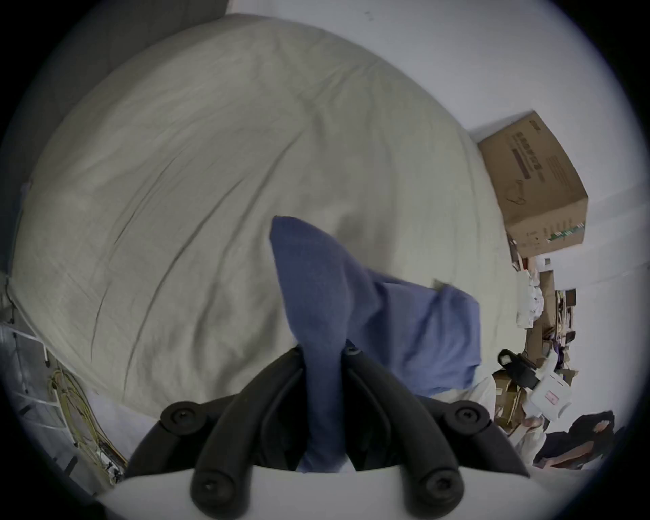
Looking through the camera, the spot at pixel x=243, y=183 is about 18.4 cm away.
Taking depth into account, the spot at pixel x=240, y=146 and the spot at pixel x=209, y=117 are 7.5 cm apart.
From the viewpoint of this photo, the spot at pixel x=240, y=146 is 18.9 cm away.
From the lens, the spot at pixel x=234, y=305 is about 16.1 cm away.
